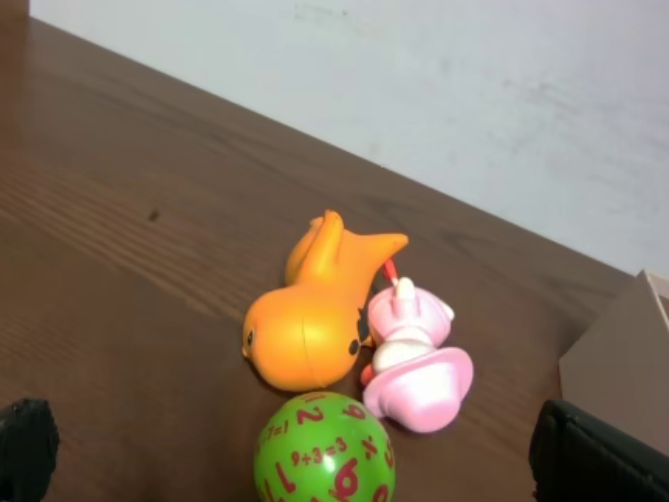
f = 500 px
What's the distance to the surface at (174,234) from the camera position? I'd estimate 38.8 cm.
The surface at (646,333) or the surface at (288,27), farther from camera? The surface at (288,27), by depth.
does the surface at (372,487) exceed 12 cm in distance from the camera
Yes or no? Yes.
For this image, determine the depth of the surface at (561,443). Approximately 8.5 cm.
